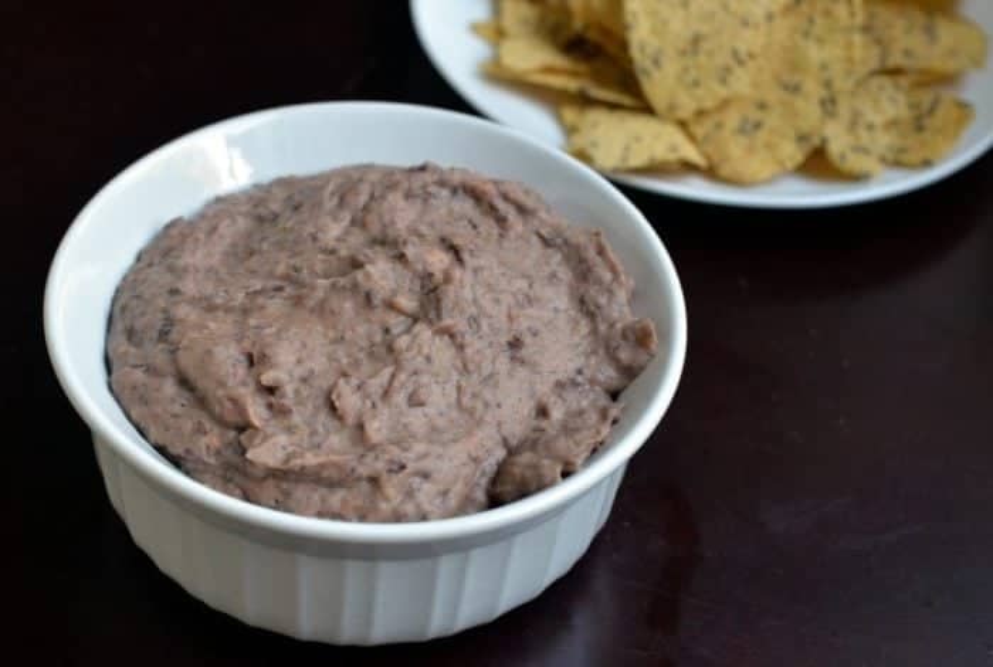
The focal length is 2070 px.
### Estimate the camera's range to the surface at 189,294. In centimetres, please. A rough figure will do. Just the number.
50

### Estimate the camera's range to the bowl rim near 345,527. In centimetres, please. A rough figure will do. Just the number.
45

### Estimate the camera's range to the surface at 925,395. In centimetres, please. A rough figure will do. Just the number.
61

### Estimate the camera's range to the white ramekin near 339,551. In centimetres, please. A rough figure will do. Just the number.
46

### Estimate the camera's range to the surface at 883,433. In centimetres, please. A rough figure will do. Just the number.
59

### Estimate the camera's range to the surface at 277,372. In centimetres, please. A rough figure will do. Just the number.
48

